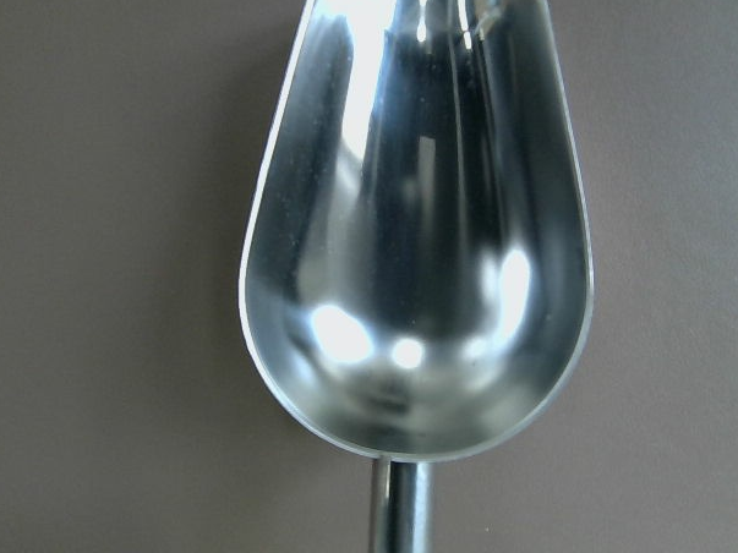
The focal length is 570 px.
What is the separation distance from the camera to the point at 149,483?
22.2 cm

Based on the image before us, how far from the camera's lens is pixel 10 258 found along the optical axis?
0.22 m

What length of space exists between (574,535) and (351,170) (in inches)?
5.98

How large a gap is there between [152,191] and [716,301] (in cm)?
20.2

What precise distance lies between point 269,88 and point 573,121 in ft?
0.34

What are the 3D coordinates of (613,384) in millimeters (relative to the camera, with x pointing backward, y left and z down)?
(-196, -85, 38)

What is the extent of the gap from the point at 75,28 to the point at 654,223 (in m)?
0.22

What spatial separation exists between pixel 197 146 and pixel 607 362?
165 millimetres

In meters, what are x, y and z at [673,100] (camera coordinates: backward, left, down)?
(-0.184, -0.100, -0.058)

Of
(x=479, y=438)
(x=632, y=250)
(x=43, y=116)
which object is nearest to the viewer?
(x=479, y=438)

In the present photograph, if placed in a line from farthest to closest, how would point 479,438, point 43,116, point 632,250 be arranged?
point 43,116, point 632,250, point 479,438

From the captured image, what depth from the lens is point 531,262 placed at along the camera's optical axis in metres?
0.17

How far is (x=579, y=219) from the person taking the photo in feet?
0.54

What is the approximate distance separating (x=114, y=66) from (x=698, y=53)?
20.1 centimetres

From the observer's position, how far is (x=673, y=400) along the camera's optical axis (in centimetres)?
19.4

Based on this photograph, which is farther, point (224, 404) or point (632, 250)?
point (224, 404)

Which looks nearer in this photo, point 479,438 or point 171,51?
point 479,438

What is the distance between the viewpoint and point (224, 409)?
215 mm

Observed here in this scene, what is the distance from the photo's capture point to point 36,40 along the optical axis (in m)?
0.21

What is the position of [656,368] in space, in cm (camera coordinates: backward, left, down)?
(-19.3, -9.9, 3.2)

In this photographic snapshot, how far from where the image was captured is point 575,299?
156mm

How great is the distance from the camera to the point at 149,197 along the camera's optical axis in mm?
210

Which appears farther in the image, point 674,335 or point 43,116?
point 43,116
